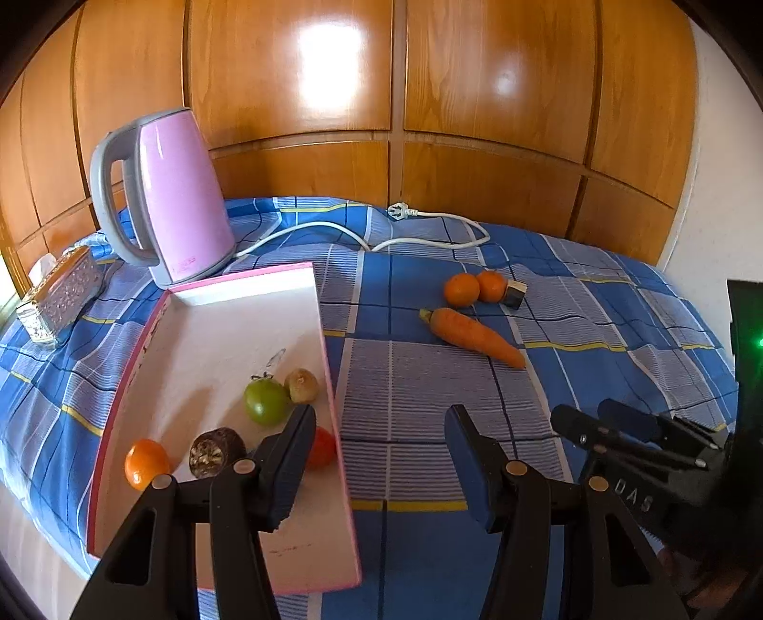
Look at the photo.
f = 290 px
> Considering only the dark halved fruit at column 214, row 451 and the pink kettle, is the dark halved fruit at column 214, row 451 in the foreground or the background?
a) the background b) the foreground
b
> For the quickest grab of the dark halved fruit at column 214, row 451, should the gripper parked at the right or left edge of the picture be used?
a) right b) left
b
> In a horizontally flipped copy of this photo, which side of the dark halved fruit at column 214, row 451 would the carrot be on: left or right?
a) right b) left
b
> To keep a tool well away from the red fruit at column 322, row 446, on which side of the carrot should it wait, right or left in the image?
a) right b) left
a
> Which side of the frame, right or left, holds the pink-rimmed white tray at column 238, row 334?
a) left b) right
a
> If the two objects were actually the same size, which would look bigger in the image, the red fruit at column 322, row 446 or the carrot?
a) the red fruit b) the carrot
a
